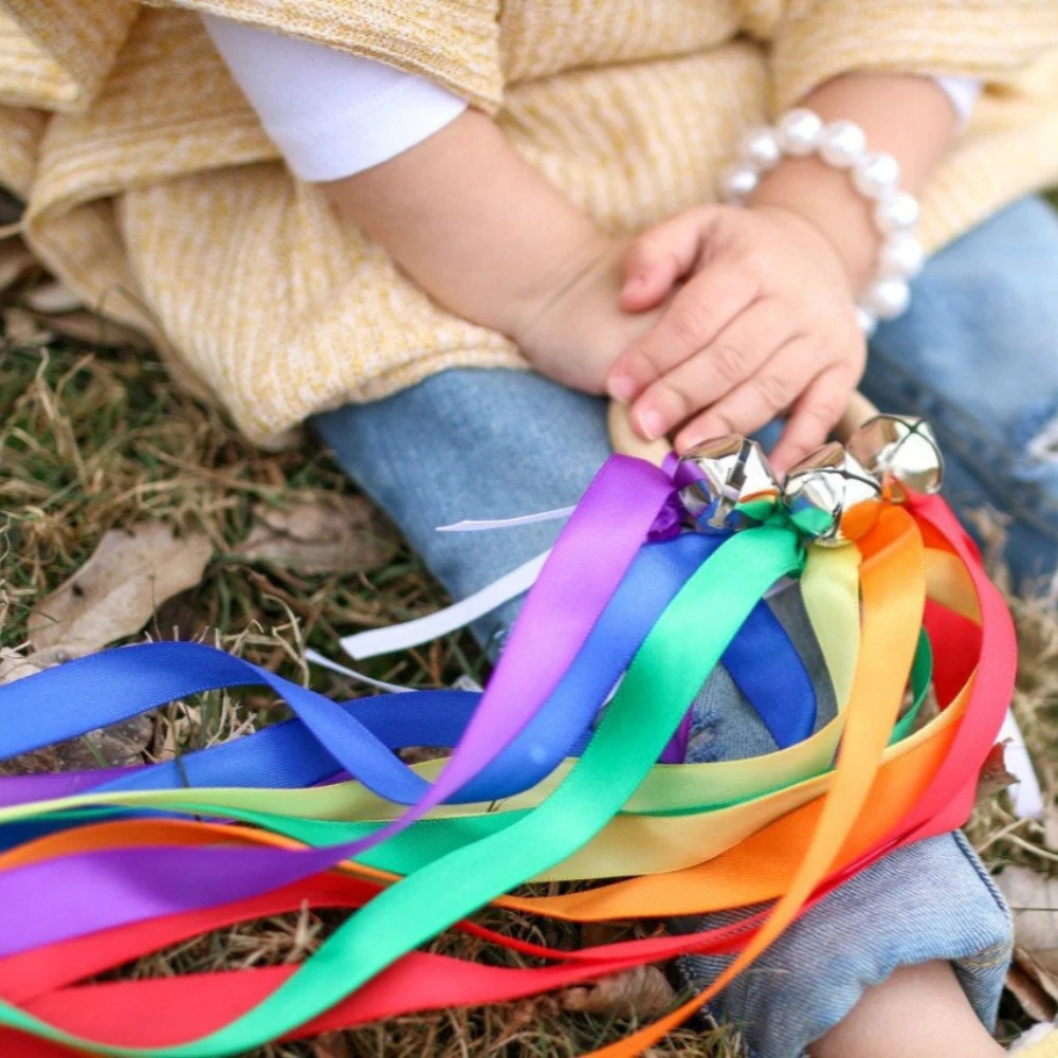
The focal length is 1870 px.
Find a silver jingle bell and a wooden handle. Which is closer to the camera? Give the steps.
Silver jingle bell: at (832, 496), depth ≈ 40.7 cm
Wooden handle: at (663, 448), depth ≈ 45.1 cm
Compare the depths: 40.7 < 45.1
Closer: silver jingle bell
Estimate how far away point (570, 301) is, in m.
0.469
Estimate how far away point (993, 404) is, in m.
0.531
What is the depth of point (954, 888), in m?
0.398
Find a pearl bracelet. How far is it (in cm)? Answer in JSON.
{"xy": [864, 180], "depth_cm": 49.1}
